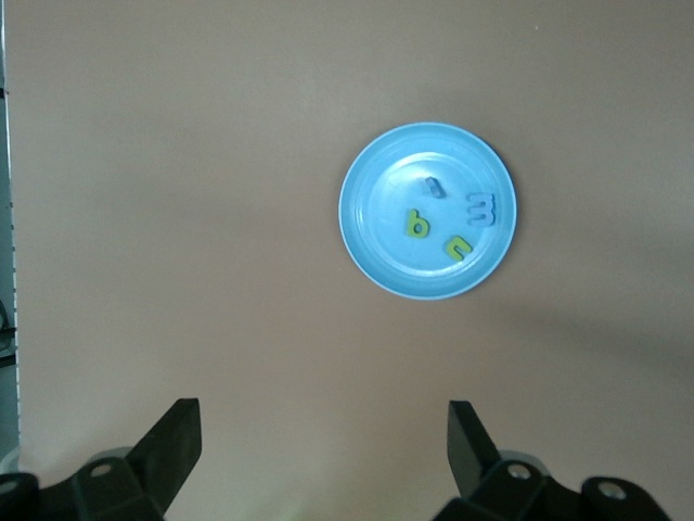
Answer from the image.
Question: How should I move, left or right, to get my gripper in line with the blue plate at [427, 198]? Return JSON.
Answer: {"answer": "right"}

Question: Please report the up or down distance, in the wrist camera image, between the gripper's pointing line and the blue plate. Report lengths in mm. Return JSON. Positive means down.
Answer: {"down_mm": -111}

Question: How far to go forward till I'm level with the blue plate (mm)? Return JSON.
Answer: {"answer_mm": 336}

